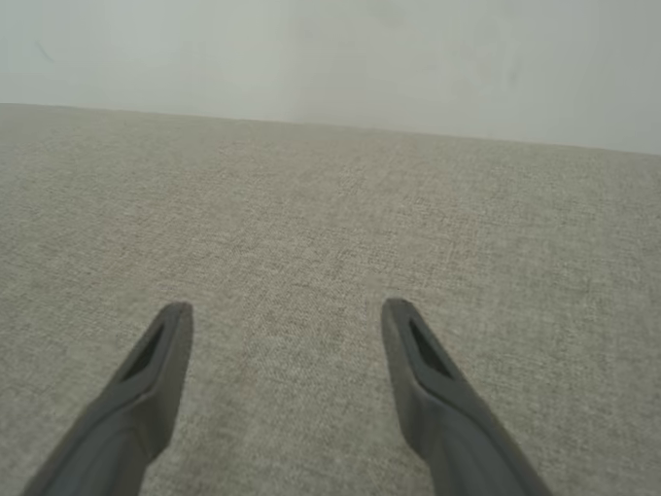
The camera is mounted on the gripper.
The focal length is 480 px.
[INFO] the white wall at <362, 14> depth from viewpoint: 42.5 cm
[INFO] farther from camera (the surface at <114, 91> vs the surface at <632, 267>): The surface at <114, 91>
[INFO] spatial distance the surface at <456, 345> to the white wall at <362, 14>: 37.3 cm
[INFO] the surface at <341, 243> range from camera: 17.7 cm
